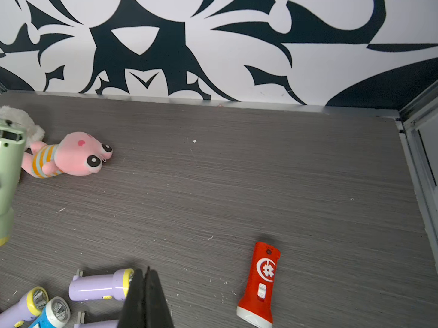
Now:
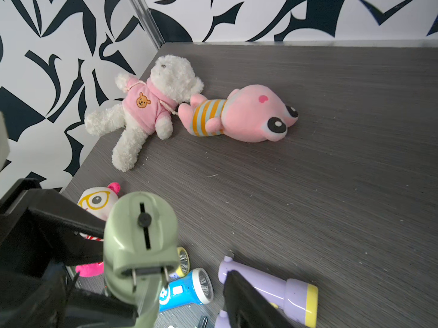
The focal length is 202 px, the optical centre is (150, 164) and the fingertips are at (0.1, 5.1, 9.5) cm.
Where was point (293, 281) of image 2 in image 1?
[118, 271]
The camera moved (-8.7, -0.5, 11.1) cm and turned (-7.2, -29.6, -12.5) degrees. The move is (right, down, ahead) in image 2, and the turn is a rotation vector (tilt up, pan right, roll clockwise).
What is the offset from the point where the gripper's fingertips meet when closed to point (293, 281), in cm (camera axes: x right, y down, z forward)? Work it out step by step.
Same point in image 1: (118, 271)
Lens distortion: small
With the camera's turn undone = (118, 271) rotated by (7.2, 29.6, 12.5) degrees = (204, 245)
Disparity in x = 204 - 293 = -89 px
Pixels from centre = 204 - 150 = 54 px
Depth = (focal length * move right - pixels from centre * move ahead) / disparity = (202 * (-8.7) - 54 * 11.1) / (-89) = (-1757.4 - 599.4) / (-89) = -2356.8 / (-89) = 26.5 cm
Right of the camera: about 18.9 cm
Down from the camera: about 14.3 cm
Offset = (right, down, depth) - fingertips = (18.9, 14.3, 26.5) - (0.1, 5.1, 9.5) = (18.8, 9.2, 17.0) cm
Would closing now pinch that exact spot? no
